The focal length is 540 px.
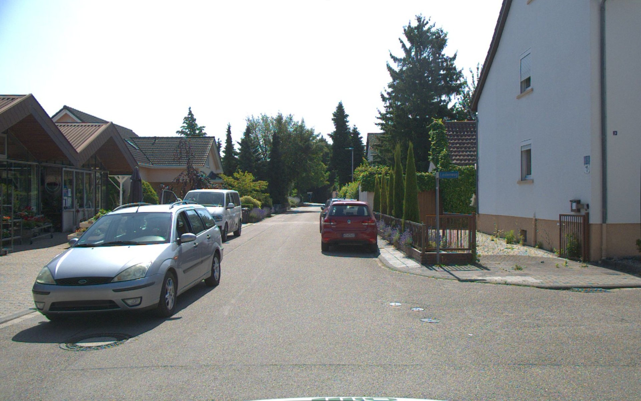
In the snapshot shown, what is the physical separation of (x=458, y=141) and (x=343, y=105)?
4024 cm

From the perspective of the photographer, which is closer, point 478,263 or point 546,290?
point 546,290

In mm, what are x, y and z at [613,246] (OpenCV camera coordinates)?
(6955, 1137, 13025)

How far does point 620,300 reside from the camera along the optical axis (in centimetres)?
844

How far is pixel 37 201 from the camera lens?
20.5 metres

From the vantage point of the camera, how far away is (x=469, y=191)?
2722 centimetres

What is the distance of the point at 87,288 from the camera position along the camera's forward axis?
7168 mm

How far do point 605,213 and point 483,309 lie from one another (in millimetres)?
6987

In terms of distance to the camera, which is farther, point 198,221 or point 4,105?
point 4,105

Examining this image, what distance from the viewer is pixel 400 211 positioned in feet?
59.0

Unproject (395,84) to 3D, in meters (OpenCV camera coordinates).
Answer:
(6.86, -10.59, 53.17)

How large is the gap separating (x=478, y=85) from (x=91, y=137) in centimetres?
1599

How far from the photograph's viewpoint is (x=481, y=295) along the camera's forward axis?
8898 mm

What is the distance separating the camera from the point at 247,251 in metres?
16.4

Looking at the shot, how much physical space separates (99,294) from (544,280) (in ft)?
26.5

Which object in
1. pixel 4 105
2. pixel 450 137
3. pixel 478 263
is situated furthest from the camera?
pixel 450 137

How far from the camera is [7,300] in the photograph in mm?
9177

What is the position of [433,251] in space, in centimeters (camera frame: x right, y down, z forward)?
(274, 132, 1367)

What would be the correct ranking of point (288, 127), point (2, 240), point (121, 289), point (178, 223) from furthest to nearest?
point (288, 127)
point (2, 240)
point (178, 223)
point (121, 289)

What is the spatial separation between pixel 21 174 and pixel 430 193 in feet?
61.9

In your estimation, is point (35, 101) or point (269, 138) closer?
point (35, 101)

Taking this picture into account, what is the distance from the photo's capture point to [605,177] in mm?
12958

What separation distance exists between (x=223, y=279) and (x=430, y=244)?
5.73 metres
